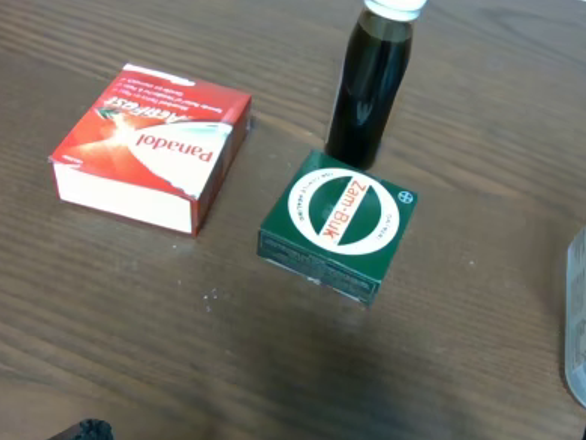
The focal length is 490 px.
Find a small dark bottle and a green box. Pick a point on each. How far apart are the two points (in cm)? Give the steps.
Small dark bottle: pixel (381, 41), depth ≈ 23.4 cm
Green box: pixel (335, 225), depth ≈ 23.6 cm
Gap in the image plane ≈ 9.1 cm
Depth gap = 23.6 − 23.4 = 0.2 cm
Straight-line distance = √(gap in the image plane² + depth gap²) = √(9.1² + 0.2²) = 9.1 cm
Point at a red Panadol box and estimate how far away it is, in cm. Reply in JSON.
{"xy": [143, 155], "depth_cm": 23.4}
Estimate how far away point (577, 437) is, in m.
0.223
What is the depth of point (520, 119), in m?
0.361
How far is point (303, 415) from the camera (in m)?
0.206
